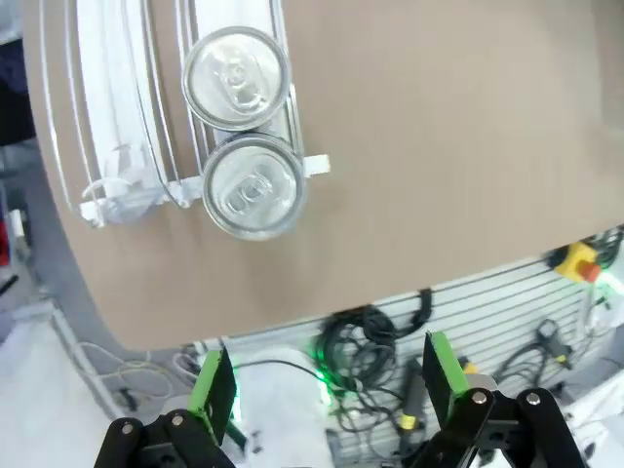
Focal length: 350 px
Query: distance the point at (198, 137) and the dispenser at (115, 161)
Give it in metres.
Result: 0.080 m
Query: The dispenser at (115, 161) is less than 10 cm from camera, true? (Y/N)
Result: N
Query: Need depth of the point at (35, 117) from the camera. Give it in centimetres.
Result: I'd estimate 25.0 cm.
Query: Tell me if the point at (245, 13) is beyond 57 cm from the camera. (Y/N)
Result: N
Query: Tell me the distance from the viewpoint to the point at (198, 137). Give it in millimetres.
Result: About 295 mm.
